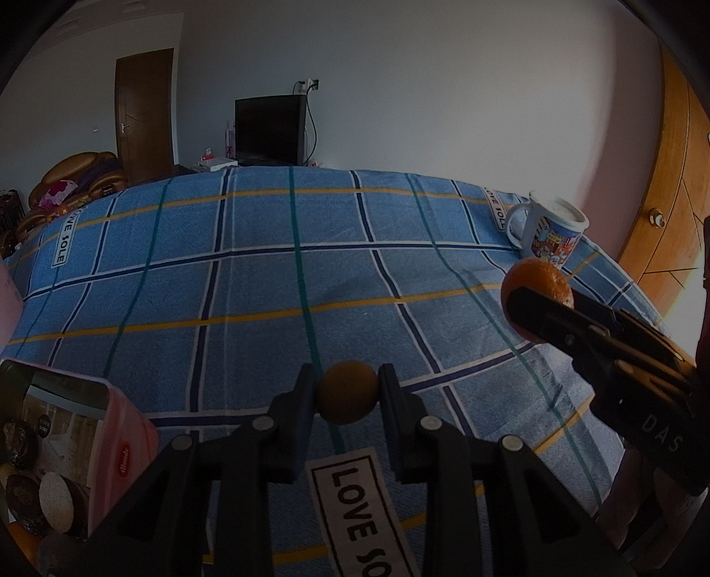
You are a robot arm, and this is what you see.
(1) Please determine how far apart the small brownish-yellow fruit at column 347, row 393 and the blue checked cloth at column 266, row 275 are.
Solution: 15.3cm.
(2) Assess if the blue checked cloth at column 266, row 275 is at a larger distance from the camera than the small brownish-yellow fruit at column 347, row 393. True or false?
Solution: True.
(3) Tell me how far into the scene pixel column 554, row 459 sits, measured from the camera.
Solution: 11.7cm.
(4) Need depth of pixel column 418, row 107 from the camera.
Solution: 93.0cm.
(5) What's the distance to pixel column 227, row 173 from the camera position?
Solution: 26.9cm.
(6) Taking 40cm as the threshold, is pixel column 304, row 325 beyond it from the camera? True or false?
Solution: False.
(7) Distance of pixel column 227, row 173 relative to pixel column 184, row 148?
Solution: 378.5cm.
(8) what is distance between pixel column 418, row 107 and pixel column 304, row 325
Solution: 119.4cm.
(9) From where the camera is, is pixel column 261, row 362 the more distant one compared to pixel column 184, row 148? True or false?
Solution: False.
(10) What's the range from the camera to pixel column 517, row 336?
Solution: 20.1cm.
